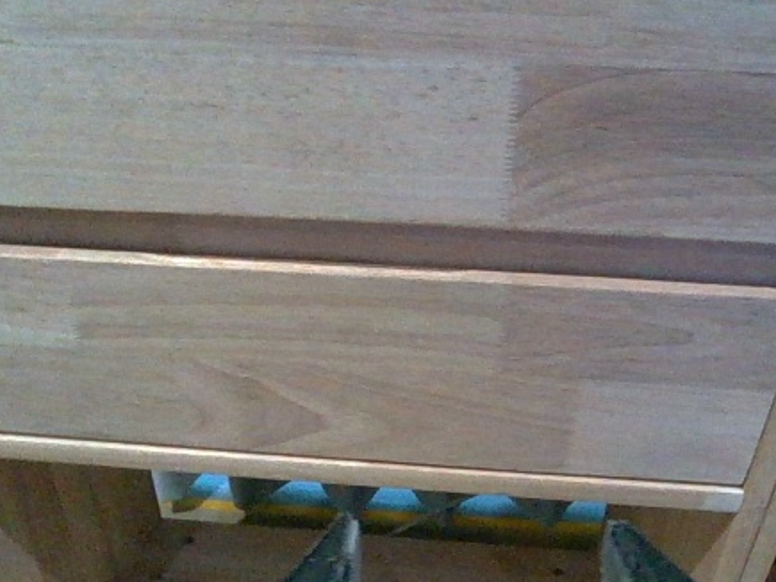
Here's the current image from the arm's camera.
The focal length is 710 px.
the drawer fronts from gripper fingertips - 32.8cm
